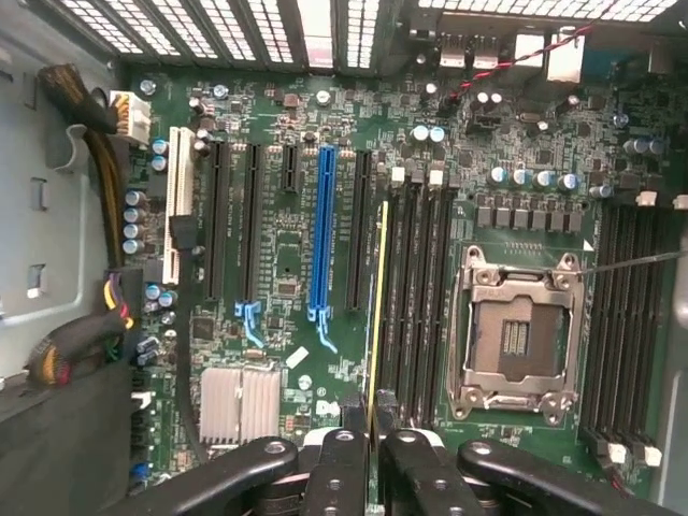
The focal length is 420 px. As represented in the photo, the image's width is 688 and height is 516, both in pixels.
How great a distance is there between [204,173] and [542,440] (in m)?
0.26

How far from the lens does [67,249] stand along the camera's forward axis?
0.21 metres

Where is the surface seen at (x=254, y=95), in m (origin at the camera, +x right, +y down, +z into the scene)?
(-0.051, -0.096, 0.241)

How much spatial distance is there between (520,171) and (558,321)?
0.295ft

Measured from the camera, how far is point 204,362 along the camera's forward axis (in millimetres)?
250

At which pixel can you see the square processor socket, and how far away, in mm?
(517, 339), 246 mm

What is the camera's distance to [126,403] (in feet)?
0.73

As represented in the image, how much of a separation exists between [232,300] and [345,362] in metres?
0.08

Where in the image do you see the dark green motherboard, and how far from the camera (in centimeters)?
[280, 259], 24.7 centimeters

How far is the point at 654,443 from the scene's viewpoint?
9.49 inches

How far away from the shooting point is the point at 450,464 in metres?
0.09

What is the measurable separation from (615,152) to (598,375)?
13.1 centimetres

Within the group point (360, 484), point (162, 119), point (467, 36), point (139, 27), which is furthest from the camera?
point (162, 119)

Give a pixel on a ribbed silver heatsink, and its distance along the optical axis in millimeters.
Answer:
[239,402], 243 millimeters

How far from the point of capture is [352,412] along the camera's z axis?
12.9cm

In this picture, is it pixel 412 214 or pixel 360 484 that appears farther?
pixel 412 214

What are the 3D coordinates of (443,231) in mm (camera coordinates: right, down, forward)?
(57, -18, 242)

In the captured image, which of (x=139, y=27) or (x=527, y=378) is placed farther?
(x=527, y=378)

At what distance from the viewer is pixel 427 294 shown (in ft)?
0.80

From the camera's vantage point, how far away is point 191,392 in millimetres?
251

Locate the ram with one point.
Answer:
(375,311)
